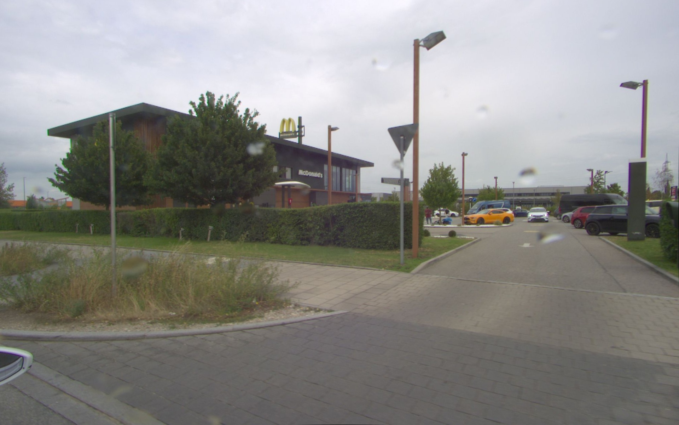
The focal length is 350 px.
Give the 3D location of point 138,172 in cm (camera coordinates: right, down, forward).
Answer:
(-1234, -272, 2124)

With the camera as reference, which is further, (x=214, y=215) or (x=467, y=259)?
(x=214, y=215)

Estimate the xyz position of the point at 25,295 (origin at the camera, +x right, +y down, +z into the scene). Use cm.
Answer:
(-502, 118, 555)

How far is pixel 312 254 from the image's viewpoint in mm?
10631

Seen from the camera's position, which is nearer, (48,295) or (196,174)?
(48,295)

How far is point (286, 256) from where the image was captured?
10209mm

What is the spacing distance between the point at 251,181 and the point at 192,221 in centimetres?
378

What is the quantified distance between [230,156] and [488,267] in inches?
421

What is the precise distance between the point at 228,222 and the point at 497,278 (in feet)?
37.1

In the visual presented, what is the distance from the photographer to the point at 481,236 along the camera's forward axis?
696 inches

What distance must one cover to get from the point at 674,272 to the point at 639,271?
0.57 meters

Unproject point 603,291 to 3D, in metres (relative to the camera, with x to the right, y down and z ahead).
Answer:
(4.44, 1.17, 5.85)

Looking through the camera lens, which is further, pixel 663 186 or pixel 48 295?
pixel 663 186

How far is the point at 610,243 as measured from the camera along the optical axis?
12.7 meters

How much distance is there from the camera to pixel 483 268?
26.7 feet

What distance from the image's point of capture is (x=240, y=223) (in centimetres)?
1482

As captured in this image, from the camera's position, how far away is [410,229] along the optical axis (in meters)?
11.4

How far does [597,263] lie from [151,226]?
19067 millimetres

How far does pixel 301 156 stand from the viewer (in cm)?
4614

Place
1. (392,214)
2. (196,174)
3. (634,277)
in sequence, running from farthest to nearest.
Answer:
(196,174)
(392,214)
(634,277)

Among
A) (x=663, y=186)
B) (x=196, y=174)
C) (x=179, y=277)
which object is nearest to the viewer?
(x=179, y=277)

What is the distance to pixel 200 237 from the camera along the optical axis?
15.9 m

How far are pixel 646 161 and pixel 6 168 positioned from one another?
319 feet
